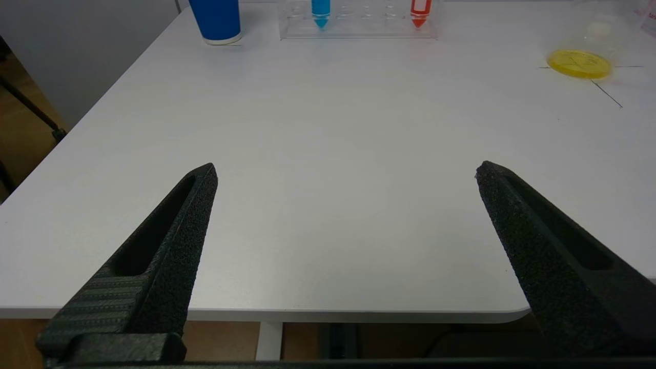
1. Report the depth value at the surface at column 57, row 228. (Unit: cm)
That's 26.4 cm.
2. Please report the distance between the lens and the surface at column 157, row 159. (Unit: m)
About 0.320 m.
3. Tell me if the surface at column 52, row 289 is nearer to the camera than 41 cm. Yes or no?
yes
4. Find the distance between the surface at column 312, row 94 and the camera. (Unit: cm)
Estimated at 40.3 cm.
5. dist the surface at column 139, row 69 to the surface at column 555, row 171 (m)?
I get 0.515 m.
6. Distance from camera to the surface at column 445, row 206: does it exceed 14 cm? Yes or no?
yes
